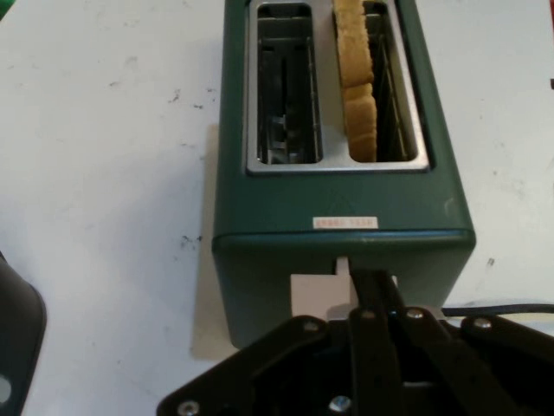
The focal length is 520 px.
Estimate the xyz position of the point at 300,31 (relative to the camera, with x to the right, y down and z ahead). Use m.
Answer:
(0.015, -0.113, 0.338)

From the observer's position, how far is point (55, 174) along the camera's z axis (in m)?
0.46

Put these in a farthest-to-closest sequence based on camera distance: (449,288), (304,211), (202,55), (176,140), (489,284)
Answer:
(202,55), (176,140), (489,284), (449,288), (304,211)

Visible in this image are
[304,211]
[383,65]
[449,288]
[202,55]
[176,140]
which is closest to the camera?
[304,211]

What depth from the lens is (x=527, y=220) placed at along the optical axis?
0.43 metres

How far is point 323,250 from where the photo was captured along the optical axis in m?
0.24

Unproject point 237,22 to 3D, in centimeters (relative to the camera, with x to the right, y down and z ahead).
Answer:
(-2.4, -11.4, 32.3)

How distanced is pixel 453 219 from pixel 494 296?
177 mm

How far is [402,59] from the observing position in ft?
0.99

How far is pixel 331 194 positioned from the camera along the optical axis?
0.829 ft

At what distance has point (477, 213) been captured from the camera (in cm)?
43.0

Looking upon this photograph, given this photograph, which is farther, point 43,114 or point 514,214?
point 43,114

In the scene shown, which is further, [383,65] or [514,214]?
[514,214]

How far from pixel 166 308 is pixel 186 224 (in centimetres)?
7.3

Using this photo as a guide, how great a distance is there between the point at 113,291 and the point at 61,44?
289 mm

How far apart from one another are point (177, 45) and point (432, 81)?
0.32 metres

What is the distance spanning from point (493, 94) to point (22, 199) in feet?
1.42

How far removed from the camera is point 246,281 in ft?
0.87

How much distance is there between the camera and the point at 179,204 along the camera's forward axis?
0.44 m

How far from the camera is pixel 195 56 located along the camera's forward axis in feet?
1.74

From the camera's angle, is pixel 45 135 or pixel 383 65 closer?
pixel 383 65

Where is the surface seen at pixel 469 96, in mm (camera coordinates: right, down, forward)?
(181, -105, 498)

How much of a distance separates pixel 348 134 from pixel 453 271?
0.09 m
